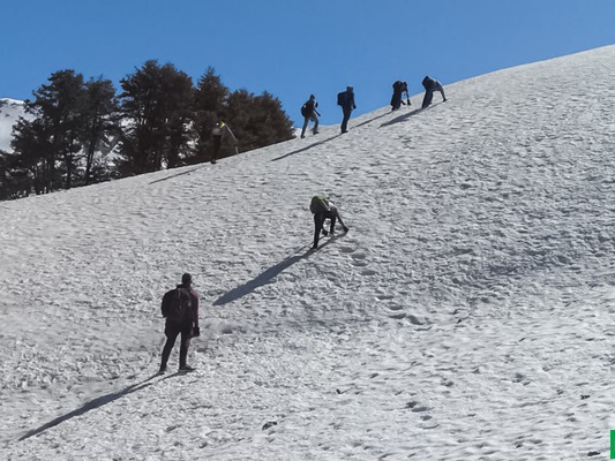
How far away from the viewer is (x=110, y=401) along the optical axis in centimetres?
1184

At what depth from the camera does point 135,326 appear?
14859 millimetres

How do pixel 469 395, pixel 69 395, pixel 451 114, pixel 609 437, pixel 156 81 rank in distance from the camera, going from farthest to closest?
pixel 156 81
pixel 451 114
pixel 69 395
pixel 469 395
pixel 609 437

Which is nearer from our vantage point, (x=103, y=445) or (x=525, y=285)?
(x=103, y=445)

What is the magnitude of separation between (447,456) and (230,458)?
277cm

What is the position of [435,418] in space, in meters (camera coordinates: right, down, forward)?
(1.61, 2.37, 9.32)

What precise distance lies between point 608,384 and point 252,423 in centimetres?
471

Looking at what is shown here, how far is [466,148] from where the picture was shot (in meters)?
24.0

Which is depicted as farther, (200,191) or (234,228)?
(200,191)

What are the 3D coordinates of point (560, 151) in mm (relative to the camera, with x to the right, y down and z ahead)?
(7496, -2345, 22126)

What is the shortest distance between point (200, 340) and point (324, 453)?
578cm

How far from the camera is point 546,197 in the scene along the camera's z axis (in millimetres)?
19056

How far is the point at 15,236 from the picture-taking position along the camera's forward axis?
21.3 metres

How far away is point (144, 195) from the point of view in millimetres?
24742

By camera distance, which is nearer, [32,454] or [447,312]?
[32,454]

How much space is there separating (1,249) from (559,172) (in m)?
15.5

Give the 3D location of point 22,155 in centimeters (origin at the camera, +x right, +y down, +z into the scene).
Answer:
(-1662, -441, 4298)

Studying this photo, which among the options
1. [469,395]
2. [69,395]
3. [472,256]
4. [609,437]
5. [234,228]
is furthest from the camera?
[234,228]

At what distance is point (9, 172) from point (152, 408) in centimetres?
3749

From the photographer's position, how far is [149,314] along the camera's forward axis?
15.4 metres

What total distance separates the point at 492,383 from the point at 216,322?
6286mm

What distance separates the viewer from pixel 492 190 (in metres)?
20.1

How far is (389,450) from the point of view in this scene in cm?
854
